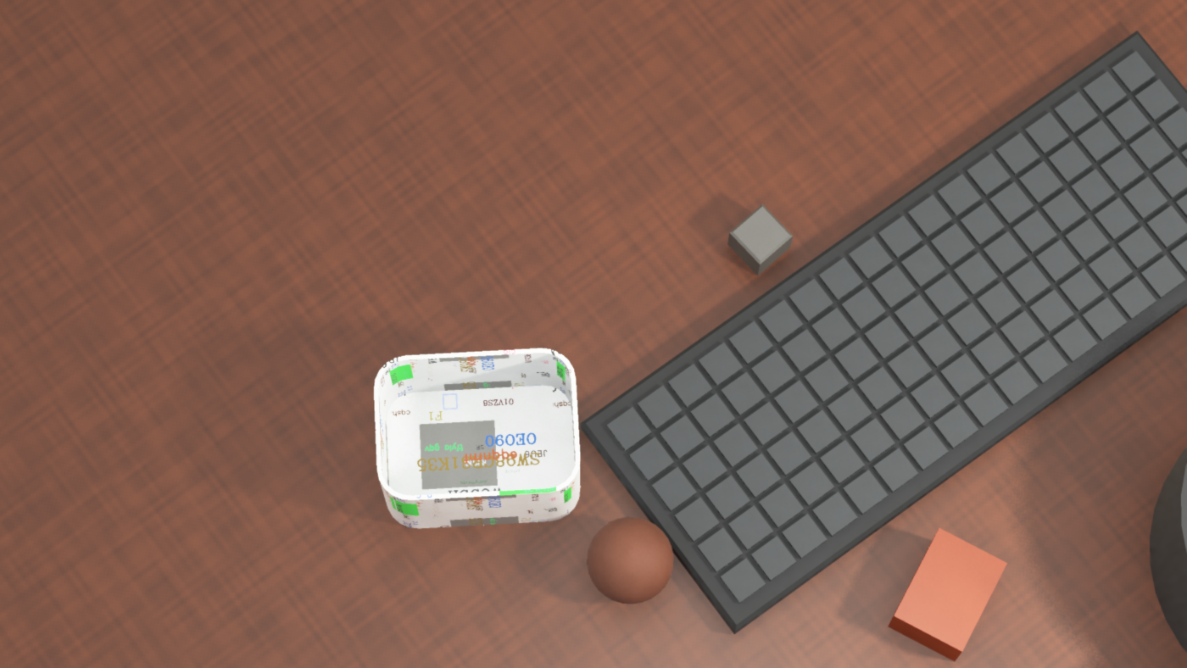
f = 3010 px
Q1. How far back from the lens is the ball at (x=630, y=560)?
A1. about 146 cm

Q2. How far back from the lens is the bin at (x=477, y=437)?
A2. about 151 cm

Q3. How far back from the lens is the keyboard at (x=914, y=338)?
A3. about 152 cm

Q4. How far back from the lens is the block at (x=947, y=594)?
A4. about 147 cm

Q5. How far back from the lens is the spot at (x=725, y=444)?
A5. about 150 cm

